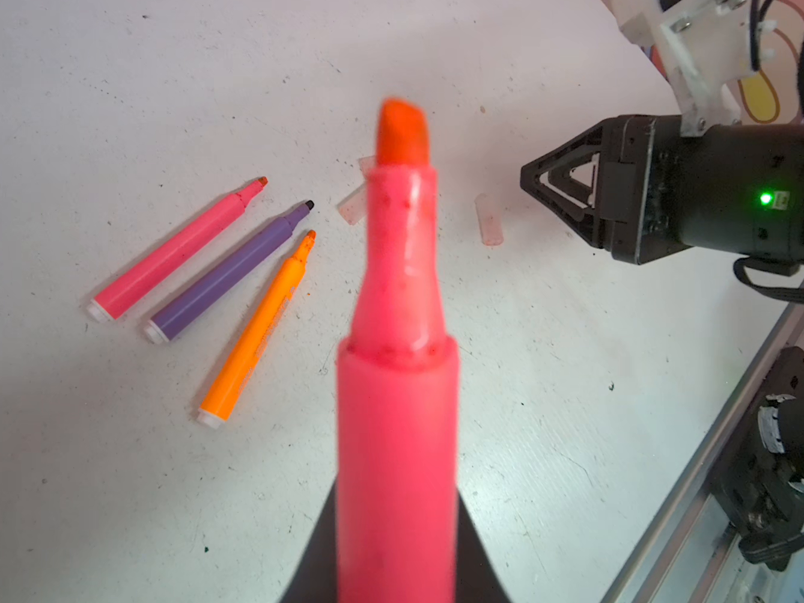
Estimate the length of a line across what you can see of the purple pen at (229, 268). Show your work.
Physical size ≈ 12.1 cm
Endpoints: (149, 339), (309, 200)
Apparent size = √((309 − 149)² + (339 − 200)²) = 212 px
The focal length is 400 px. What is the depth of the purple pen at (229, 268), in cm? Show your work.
Depth = focal length × physical size ÷ apparent size = 400 × 12.1 ÷ 212 = 22.8 cm
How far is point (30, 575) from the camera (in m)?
0.174
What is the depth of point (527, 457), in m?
0.271
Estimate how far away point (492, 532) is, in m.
0.245
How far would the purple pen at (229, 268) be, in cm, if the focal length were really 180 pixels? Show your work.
Depth = focal length × physical size ÷ apparent size = 180 × 12.1 ÷ 212 = 10.3 cm
